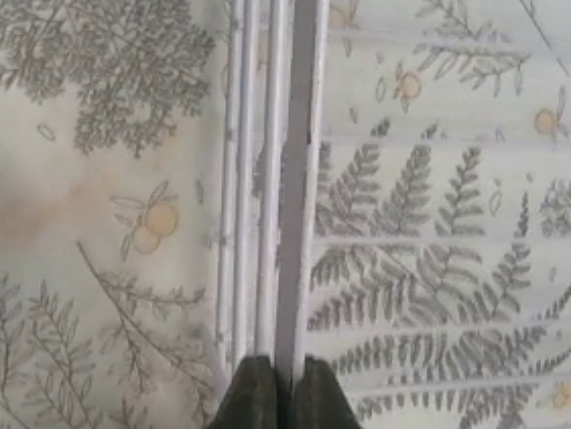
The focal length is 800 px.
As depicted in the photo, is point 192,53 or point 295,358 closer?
point 295,358

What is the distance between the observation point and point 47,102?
0.222 m

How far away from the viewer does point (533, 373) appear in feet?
0.992

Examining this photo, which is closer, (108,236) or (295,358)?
(295,358)

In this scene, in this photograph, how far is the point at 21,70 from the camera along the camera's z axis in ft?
0.715

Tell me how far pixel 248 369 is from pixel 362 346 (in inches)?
5.73

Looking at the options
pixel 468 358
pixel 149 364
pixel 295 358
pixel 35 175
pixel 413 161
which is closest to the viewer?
pixel 295 358

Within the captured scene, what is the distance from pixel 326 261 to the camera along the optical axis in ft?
0.857

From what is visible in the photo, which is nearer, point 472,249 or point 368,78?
point 368,78

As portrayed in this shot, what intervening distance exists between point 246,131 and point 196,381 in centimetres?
8.0

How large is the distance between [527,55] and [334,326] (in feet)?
0.371

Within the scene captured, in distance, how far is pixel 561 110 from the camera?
28.4 cm

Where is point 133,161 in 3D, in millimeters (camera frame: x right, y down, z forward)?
(-44, -15, 233)

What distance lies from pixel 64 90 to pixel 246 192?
0.196ft

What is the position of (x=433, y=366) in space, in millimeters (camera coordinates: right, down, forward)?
(54, 55, 284)

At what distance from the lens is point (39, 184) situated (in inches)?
8.85

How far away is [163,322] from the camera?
245 millimetres

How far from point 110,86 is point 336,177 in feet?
0.248

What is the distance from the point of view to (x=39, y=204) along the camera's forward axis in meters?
0.226

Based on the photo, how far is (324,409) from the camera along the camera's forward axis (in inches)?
4.35

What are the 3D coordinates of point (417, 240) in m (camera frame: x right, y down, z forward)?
(0.045, 0.009, 0.273)

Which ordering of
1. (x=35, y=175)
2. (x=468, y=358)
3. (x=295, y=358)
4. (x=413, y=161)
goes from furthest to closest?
1. (x=468, y=358)
2. (x=413, y=161)
3. (x=35, y=175)
4. (x=295, y=358)

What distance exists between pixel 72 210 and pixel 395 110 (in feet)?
0.348
